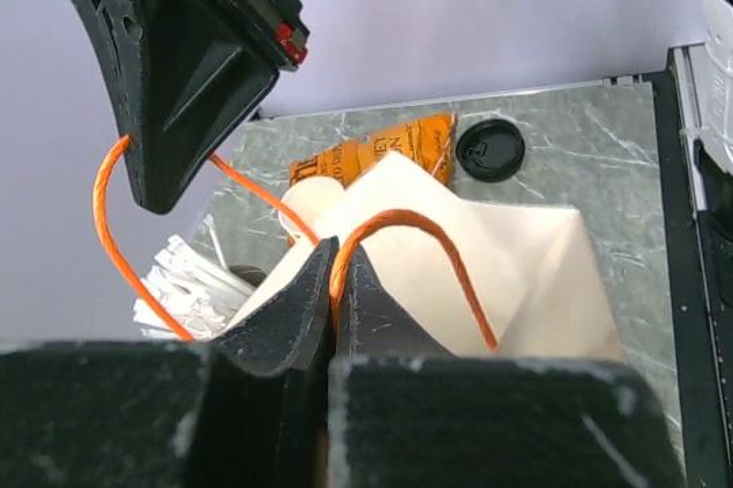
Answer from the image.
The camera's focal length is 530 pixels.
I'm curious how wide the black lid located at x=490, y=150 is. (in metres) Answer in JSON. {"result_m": 0.094}
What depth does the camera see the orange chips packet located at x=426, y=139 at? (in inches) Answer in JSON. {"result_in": 31.8}
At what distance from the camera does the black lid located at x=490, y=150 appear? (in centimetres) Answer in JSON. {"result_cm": 74.7}
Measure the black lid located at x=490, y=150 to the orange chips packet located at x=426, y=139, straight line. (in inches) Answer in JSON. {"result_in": 4.1}
